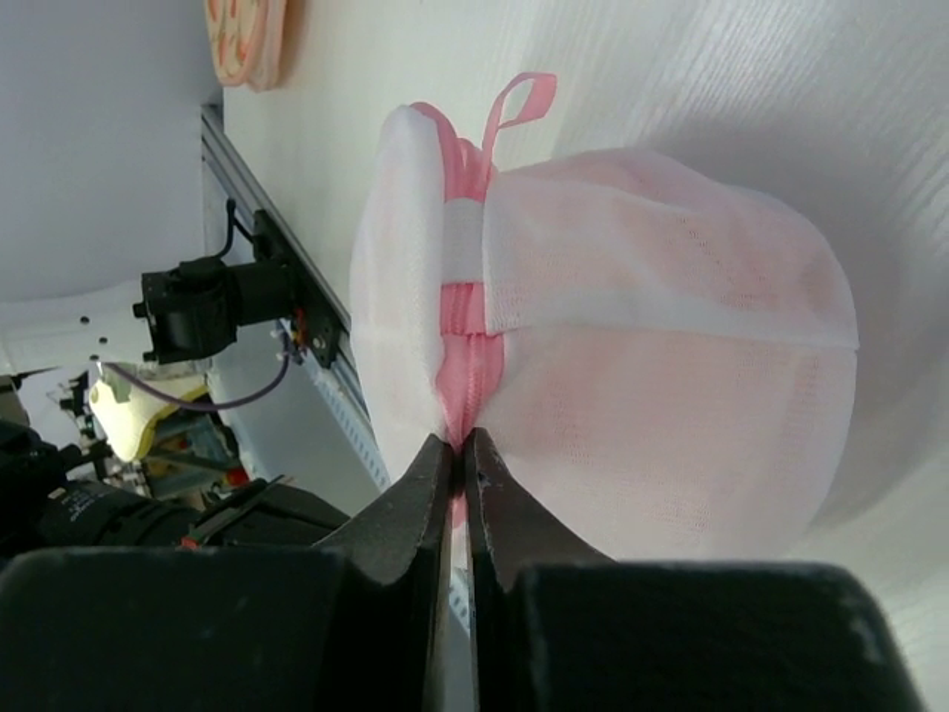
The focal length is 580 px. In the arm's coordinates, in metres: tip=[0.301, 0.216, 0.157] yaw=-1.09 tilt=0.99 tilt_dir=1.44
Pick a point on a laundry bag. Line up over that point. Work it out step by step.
Laundry bag: at (641, 319)
Where the gripper would land: (740, 331)
Error right in the picture ≈ 0.022 m, ignoring height (the point only appears left of the landing spot because of the viewpoint)
Error up in the picture ≈ 0.030 m
Picture right, in the arm's axes = (cos(yaw), sin(yaw)) = (cos(-1.09), sin(-1.09)) = (0.462, -0.887)
Picture up, in the arm's axes = (-sin(yaw), cos(yaw)) = (0.887, 0.462)
Move = error right * picture right + error up * picture up = 0.022 * (0.462, -0.887) + 0.030 * (0.887, 0.462) = (0.037, -0.006) m
Target = tip + move = (0.301, 0.216) + (0.037, -0.006) = (0.338, 0.210) m
Distance to move = sqrt(0.037^2 + (-0.006)^2) = 0.037 m
Lined up to begin with (within 0.02 m)? 0.037 >= 0.02, so no
